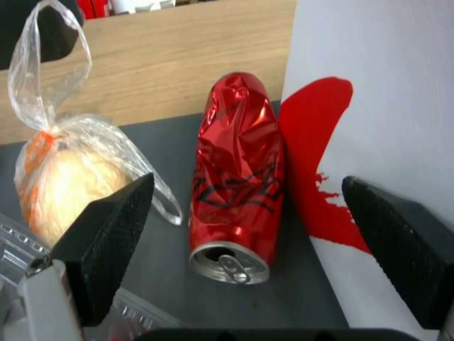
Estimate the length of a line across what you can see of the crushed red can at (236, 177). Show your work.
Actual span ≈ 6.9 cm
Edge pixels: (193, 174), (283, 182)
Span in pixels = √((283 − 193)² + (182 − 174)²) = 90 px
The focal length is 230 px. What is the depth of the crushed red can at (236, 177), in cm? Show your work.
Depth = focal length × actual span / span in pixels = 230 × 6.9 / 90 = 17.6 cm
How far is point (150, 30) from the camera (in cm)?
39.4
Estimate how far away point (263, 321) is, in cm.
15.8
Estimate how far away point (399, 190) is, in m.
0.10
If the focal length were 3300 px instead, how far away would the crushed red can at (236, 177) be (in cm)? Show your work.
Depth = focal length × actual span / span in pixels = 3300 × 6.9 / 90 = 253.0 cm
